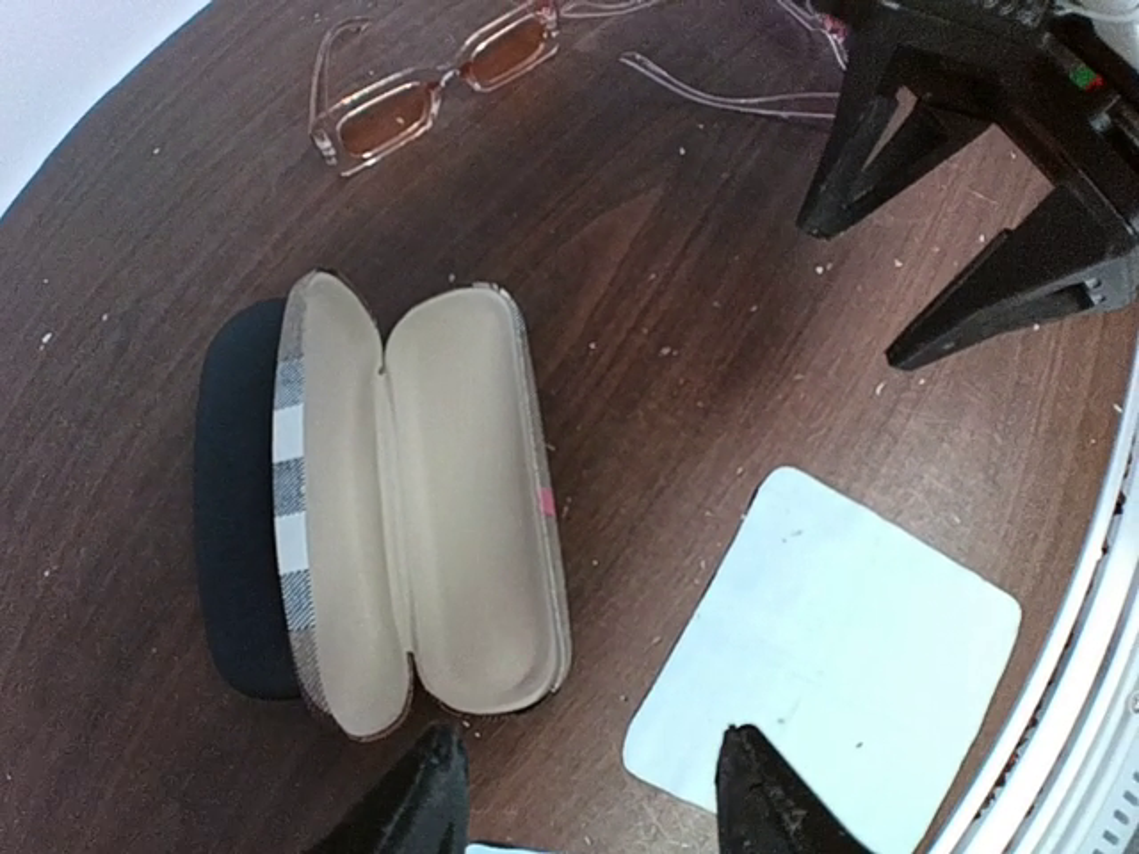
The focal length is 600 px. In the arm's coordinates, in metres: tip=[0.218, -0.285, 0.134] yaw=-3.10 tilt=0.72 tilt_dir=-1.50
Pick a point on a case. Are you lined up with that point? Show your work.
Case: pixel (417, 525)
Going straight down, the gripper lands at: (599, 683)
Gap right in the picture ≈ -0.069 m
Gap up in the picture ≈ 0.058 m
Picture right, in the arm's axes = (cos(yaw), sin(yaw)) = (cos(-3.10), sin(-3.10)) = (-0.999, -0.042)
Picture up, in the arm's axes = (-sin(yaw), cos(yaw)) = (0.042, -0.999)
Move = gap right × picture right + gap up × picture up = -0.069 × (-0.999, -0.042) + 0.058 × (0.042, -0.999) = (0.071, -0.055) m
Target = tip + move = (0.218, -0.285) + (0.071, -0.055) = (0.289, -0.340) m
Distance to move = √(0.071² + (-0.055)²) = 0.090 m
Lined up (within 0.02 m)? 0.090 ≥ 0.02, so no
